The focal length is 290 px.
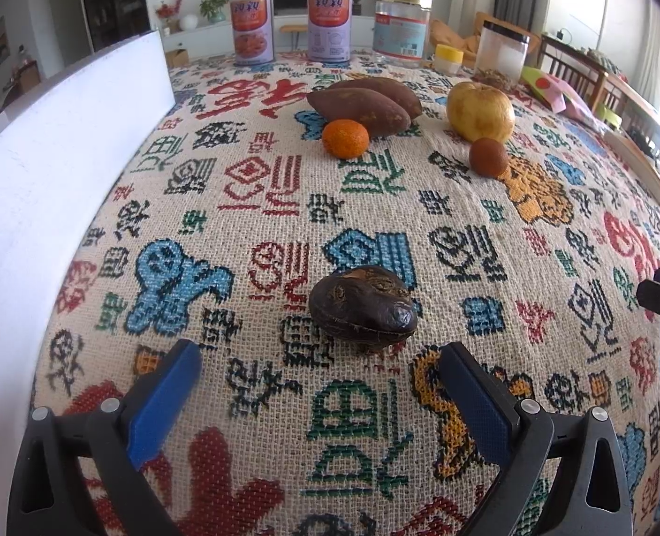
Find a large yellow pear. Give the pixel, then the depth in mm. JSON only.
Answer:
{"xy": [480, 111], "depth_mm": 186}

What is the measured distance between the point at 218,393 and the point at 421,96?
0.336 meters

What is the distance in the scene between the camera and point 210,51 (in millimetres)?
1951

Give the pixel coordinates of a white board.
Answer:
[17,213]

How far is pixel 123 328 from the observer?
112 mm

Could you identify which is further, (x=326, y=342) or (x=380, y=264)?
(x=380, y=264)

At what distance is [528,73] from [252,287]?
579mm

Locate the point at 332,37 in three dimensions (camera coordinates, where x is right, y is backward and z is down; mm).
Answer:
(7, -308, -318)

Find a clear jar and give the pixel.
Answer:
(401, 29)

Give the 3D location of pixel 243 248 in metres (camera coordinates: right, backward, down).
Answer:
(-0.044, -0.142, -0.010)

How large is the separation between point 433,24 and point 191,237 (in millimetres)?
2182

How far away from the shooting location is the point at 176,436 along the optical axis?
0.288 feet

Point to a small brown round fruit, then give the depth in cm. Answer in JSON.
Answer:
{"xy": [488, 157], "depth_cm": 17.6}

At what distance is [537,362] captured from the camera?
0.108 m

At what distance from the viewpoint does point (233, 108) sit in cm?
24.2

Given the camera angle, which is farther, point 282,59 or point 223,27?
point 223,27

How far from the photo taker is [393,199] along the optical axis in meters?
0.168

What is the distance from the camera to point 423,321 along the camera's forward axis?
0.399ft

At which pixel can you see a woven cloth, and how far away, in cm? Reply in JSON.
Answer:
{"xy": [274, 420], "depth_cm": 9.6}

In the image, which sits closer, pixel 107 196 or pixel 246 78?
pixel 107 196

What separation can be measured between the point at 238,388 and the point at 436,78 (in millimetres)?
441

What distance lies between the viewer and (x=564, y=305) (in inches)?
4.96

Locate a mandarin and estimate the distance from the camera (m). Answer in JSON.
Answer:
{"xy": [345, 138], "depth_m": 0.176}
